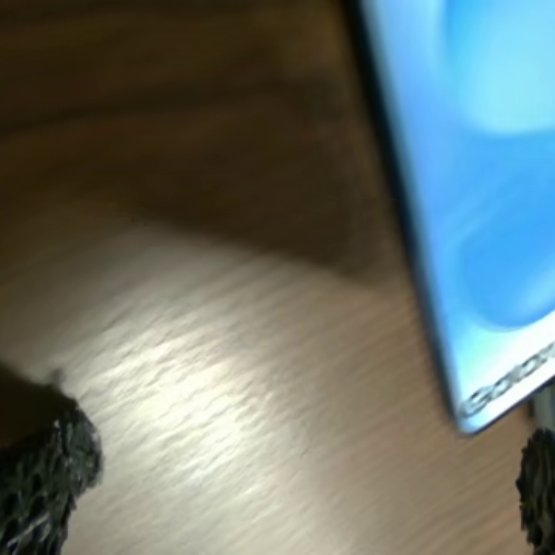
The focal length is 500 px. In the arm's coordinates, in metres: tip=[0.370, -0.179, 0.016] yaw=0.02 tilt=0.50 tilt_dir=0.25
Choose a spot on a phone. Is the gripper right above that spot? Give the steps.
Phone: at (544, 307)
Spot straight below the gripper: (247, 388)
Gap right in the image ≈ 0.093 m
Gap up in the image ≈ 0.006 m
Image right, in the arm's axes = (cos(yaw), sin(yaw)) = (cos(0.02), sin(0.02)) = (1.000, 0.020)
Image up, in the arm's axes = (-sin(yaw), cos(yaw)) = (-0.020, 1.000)
Move = gap right × image right + gap up × image up = 0.093 × (1.000, 0.020) + 0.006 × (-0.020, 1.000) = (0.093, 0.008) m
Goal = tip + move = (0.370, -0.179) + (0.093, 0.008) = (0.463, -0.171) m
Length of the move = √(0.093² + 0.008²) = 0.093 m
Lined up (within 0.02 m)? 0.093 ≥ 0.02, so no
